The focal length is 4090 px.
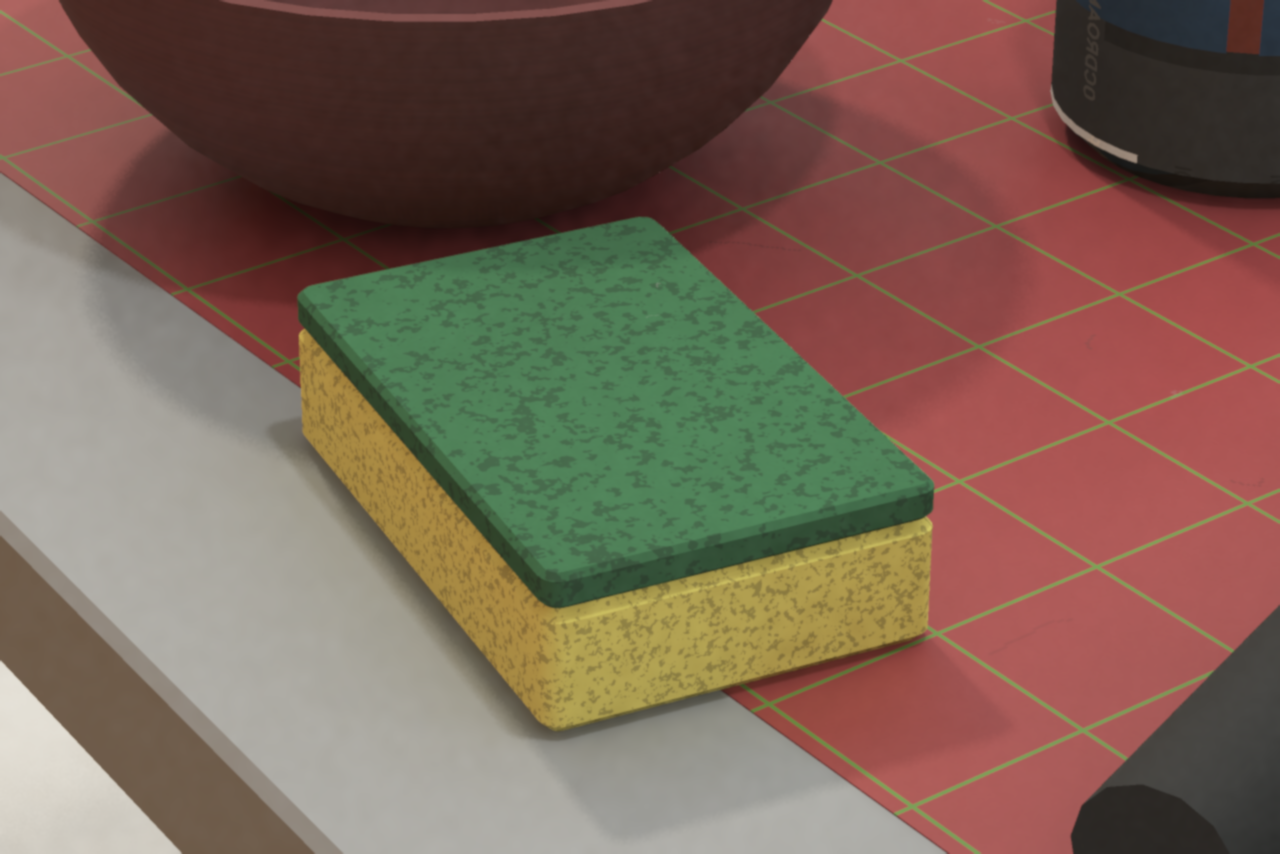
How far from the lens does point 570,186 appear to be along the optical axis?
70.5cm

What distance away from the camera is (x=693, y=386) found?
0.62m

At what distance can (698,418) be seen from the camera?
24.20 inches

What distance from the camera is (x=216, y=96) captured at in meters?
0.69

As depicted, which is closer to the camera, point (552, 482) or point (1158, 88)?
point (552, 482)

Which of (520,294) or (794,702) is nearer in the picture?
(794,702)

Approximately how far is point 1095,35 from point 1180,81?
0.02 metres

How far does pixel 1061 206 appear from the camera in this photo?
2.426ft

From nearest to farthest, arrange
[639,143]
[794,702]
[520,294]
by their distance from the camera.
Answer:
1. [794,702]
2. [520,294]
3. [639,143]

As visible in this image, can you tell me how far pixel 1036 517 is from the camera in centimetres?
64.4

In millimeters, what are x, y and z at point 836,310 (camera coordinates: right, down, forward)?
(34, -20, 704)

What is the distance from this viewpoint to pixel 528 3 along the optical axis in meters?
0.79

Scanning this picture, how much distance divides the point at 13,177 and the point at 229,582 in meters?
0.15

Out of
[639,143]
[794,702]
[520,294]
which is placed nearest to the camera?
[794,702]

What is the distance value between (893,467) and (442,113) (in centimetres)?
11.8

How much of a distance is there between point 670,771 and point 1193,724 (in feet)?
0.26

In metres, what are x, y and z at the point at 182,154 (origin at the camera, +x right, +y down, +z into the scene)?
(-0.085, -0.050, 0.756)

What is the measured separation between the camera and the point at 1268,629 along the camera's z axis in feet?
1.88

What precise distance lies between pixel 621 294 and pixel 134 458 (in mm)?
83

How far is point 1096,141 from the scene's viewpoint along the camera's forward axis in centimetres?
74.7

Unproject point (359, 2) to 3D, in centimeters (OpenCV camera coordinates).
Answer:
(-5.4, -8.2, 79.2)

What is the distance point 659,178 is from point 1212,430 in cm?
12.9
